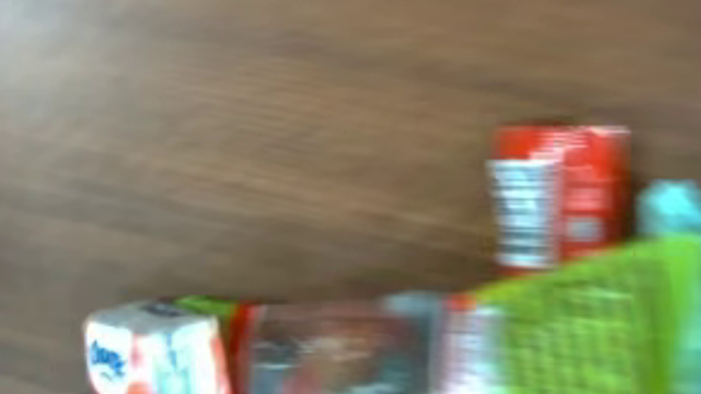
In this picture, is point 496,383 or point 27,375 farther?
point 27,375

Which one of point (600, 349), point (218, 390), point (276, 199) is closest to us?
point (600, 349)

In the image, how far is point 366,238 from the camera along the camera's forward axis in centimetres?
26.1

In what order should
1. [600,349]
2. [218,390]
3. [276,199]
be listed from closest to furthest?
[600,349] < [218,390] < [276,199]

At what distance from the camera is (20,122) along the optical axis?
26.8cm

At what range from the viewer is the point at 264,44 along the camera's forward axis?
257 mm

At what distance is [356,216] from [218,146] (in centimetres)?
5.2

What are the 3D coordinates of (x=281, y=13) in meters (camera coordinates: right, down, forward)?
(-0.023, -0.059, 0.255)

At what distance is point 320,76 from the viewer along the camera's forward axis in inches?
10.09

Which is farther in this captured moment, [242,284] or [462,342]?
[242,284]

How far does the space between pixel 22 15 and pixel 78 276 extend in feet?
0.30

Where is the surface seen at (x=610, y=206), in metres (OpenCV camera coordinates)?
(0.080, 0.003, 0.246)

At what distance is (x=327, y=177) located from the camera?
0.853ft

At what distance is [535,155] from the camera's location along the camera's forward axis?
243 mm

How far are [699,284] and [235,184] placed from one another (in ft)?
0.47

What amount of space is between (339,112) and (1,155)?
0.395ft

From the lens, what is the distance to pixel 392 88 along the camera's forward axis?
25.5cm

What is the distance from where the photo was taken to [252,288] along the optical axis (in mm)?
267

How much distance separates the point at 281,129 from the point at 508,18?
0.08 metres

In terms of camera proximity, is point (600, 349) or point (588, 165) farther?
point (588, 165)

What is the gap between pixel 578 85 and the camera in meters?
0.25

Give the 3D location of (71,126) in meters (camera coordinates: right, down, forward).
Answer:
(-0.096, -0.024, 0.266)

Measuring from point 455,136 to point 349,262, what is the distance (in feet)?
0.18
